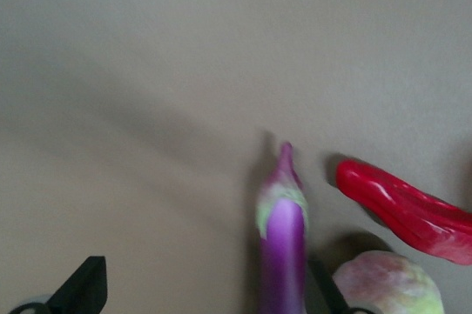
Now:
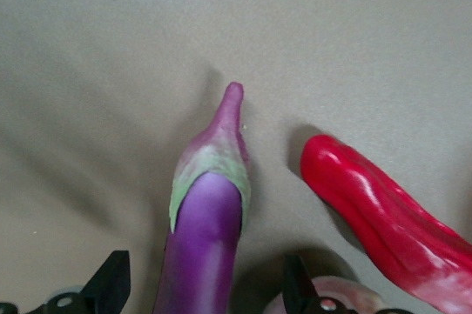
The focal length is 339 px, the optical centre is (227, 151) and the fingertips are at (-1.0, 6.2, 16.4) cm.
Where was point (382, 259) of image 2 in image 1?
[402, 233]
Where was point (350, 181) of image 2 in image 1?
[370, 188]
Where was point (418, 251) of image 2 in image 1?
[424, 225]
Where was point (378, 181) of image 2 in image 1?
[389, 184]
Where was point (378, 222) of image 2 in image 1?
[393, 210]
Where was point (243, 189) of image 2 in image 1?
[302, 205]
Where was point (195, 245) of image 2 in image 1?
[279, 244]
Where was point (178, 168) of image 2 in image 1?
[259, 198]
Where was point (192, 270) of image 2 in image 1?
[280, 260]
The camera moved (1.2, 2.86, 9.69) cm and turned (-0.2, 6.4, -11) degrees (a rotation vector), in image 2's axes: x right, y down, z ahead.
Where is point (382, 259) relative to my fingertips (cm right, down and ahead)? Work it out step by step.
In image 1: (402, 233)
Lens distortion: small
Corrected for the turn = (402, 233) rotated by (0.2, -6.4, 11) degrees = (339, 255)
Parallax in x = 339 - 382 = -43 px
Pixels from centre = 339 - 227 = 112 px
Depth = (focal length * move right - pixels from centre * move ahead) / parallax = (339 * 1.2 - 112 * 9.69) / (-43) = (406.8 - 1085.28) / (-43) = -678.48 / (-43) = 15.8 cm
Right of the camera = (x - centre x) * depth / focal length = (382 - 227) * 15.8 / 339 = 7.2 cm
Down from the camera = (y - centre y) * depth / focal length = (259 - 151) * 15.8 / 339 = 5.0 cm
From the fingertips = (right, down, depth) - fingertips = (7.2, 5.0, 15.8) - (-1.0, 6.2, 16.4) = (8.2, -1.2, -0.6) cm
Between the fingers? no
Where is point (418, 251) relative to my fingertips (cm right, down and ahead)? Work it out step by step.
In image 1: (424, 225)
Lens distortion: small
Corrected for the turn = (424, 225) rotated by (0.2, -6.4, 11) degrees = (360, 251)
Parallax in x = 360 - 418 = -58 px
Pixels from centre = 360 - 227 = 133 px
Depth = (focal length * move right - pixels from centre * move ahead) / parallax = (339 * 1.2 - 133 * 9.69) / (-58) = (406.8 - 1288.77) / (-58) = -881.97 / (-58) = 15.2 cm
Right of the camera ~ 8.7 cm
Down from the camera ~ 4.6 cm
From the fingertips = (right, down, depth) - fingertips = (8.7, 4.6, 15.2) - (-1.0, 6.2, 16.4) = (9.7, -1.6, -1.2) cm
Between the fingers? no
